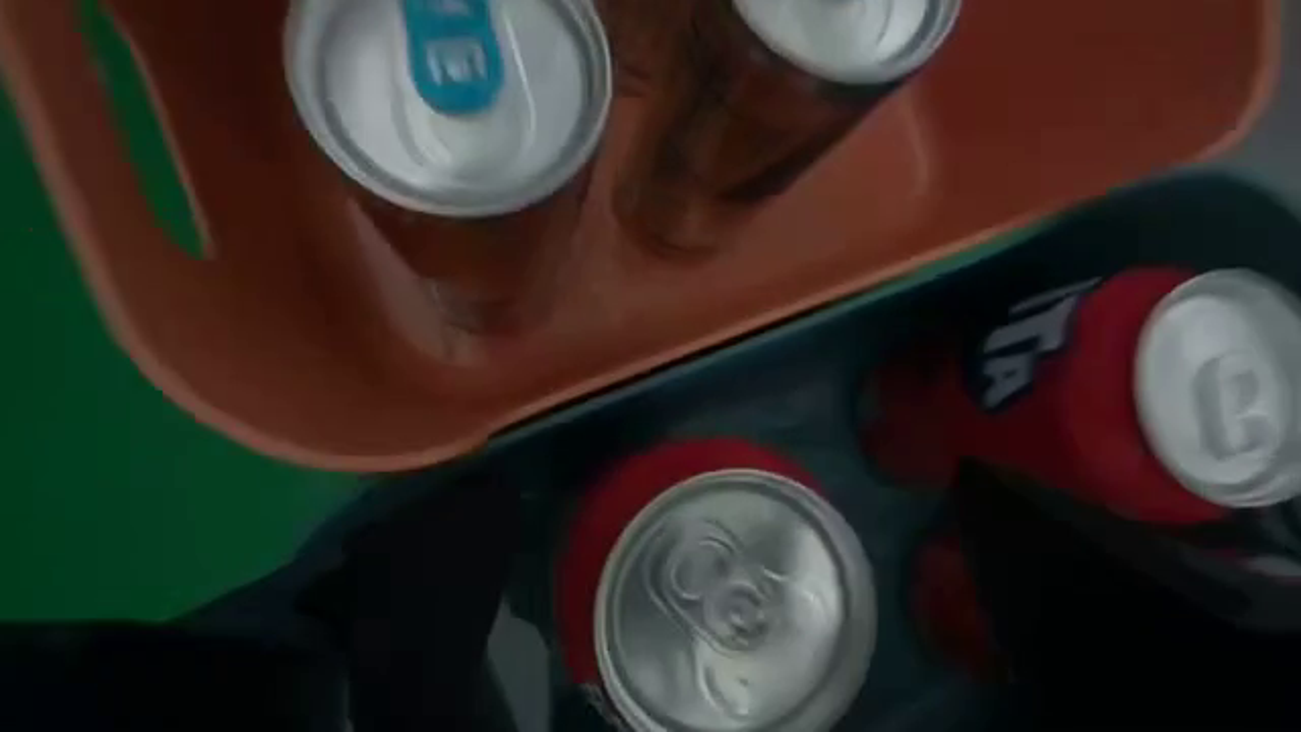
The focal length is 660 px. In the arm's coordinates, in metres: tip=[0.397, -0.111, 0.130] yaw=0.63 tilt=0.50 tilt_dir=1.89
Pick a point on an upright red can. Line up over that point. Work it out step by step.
Upright red can: pixel (710, 590)
Going straight down, the gripper lands at: (694, 474)
Gap right in the image ≈ 0.003 m
Gap up in the image ≈ -0.023 m
Image right, in the arm's axes = (cos(yaw), sin(yaw)) = (cos(0.63), sin(0.63)) = (0.808, 0.589)
Image up, in the arm's axes = (-sin(yaw), cos(yaw)) = (-0.589, 0.808)
Move = gap right · image right + gap up · image up = 0.003 · (0.808, 0.589) + (-0.023) · (-0.589, 0.808) = (0.016, -0.017) m
Target = tip + move = (0.397, -0.111) + (0.016, -0.017) = (0.413, -0.128) m
Distance to move = √(0.016² + (-0.017)²) = 0.023 m
Lined up before the move (within 0.02 m)? 0.023 ≥ 0.02, so no
